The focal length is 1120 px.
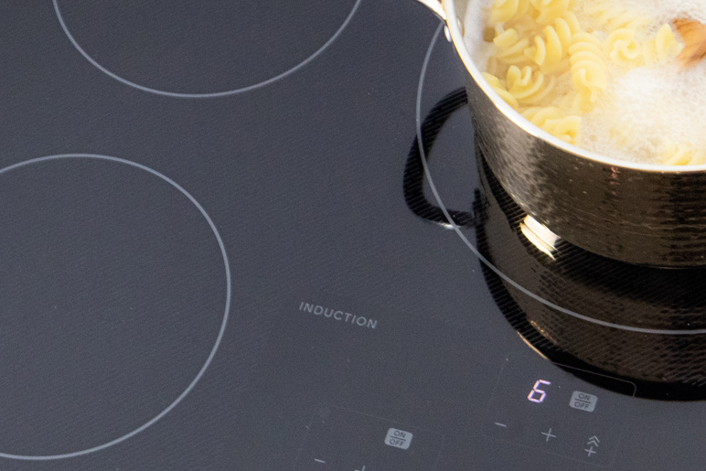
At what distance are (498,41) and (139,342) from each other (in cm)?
30

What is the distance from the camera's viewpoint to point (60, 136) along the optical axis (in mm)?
810

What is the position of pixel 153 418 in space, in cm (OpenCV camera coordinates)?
(-12, 11, 71)

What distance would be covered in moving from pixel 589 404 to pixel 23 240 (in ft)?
1.30

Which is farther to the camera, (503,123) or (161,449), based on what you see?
(161,449)

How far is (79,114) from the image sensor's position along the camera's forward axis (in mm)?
815

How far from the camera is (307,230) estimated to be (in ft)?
2.46

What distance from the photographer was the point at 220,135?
0.79m

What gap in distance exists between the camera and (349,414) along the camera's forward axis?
68 cm

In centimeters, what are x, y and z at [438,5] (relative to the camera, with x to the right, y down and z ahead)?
(5, -13, 63)

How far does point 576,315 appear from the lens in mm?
696

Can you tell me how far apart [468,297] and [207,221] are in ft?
0.61

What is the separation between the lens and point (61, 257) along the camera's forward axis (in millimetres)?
771

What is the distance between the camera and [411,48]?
80 cm

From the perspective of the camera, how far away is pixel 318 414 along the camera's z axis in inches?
27.1

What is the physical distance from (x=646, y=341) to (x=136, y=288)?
0.33 m

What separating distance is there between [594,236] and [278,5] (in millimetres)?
316

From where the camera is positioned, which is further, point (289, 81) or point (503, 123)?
point (289, 81)

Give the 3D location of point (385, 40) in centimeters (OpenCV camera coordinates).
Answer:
(2, -14, 80)

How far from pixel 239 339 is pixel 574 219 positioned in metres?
0.23

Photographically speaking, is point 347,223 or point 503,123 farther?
point 347,223
